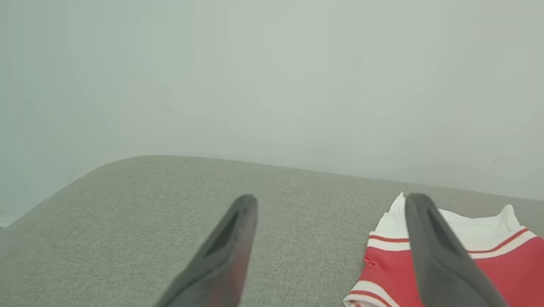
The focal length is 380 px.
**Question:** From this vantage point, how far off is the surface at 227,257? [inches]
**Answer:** 3.3 in

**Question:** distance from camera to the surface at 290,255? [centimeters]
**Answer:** 32.0 cm

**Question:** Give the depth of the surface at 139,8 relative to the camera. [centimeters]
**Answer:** 63.0 cm

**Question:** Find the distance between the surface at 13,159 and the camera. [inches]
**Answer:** 30.5 in

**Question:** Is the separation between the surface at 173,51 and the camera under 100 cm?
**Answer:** Yes

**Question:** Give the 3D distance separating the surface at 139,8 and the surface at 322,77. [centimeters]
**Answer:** 30.9 cm

